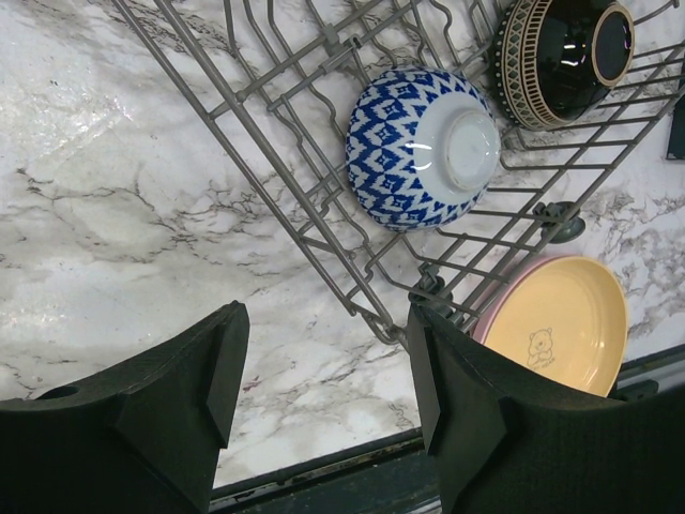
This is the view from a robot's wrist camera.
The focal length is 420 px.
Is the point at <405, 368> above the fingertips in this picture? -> no
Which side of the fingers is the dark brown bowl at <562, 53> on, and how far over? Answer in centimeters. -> right 15.8 cm
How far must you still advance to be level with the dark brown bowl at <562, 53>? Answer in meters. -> ~0.217 m
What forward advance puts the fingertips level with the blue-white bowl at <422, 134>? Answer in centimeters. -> ~13.6 cm
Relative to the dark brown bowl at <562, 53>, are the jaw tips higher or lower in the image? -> lower
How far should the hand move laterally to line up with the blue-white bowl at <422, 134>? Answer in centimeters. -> right 5.2 cm
